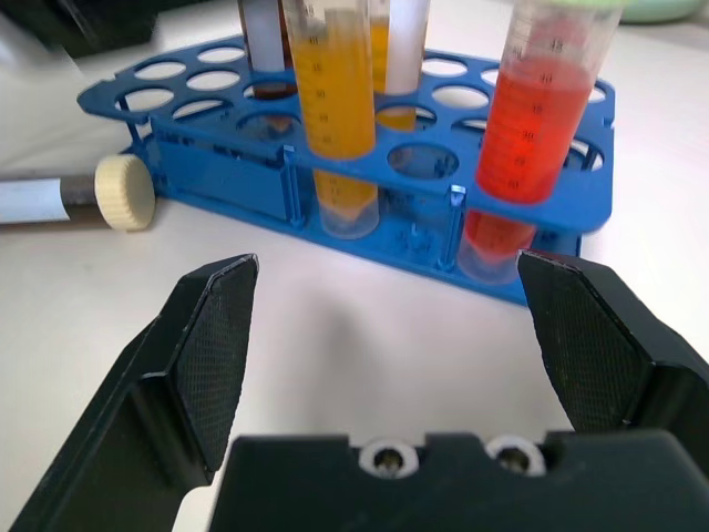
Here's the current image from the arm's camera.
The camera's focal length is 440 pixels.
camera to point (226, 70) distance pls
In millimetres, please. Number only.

240

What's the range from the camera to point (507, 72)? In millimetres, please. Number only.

133

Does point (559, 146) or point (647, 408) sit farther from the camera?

point (559, 146)

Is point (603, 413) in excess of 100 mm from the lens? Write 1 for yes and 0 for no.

0

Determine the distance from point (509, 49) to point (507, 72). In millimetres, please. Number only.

6

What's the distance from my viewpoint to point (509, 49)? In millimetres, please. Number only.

130

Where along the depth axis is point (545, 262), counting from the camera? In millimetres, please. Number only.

89

